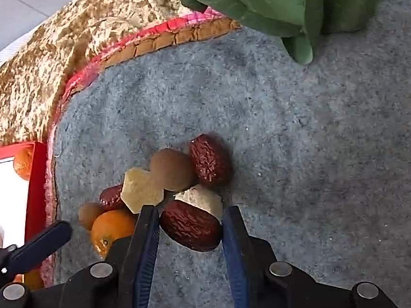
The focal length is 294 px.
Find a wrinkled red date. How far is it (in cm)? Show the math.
Position in the image: (191, 225)
Edges: (182, 245), (200, 208)
Size in the image = sqrt((200 - 182)^2 + (245 - 208)^2) = 41 px
Real size: about 1.7 cm
Depth = focal length * real size / size in the image = 294 * 1.7 / 41 = 12.2 cm
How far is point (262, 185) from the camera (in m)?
0.147
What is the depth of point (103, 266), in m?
0.079
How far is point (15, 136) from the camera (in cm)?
31.2
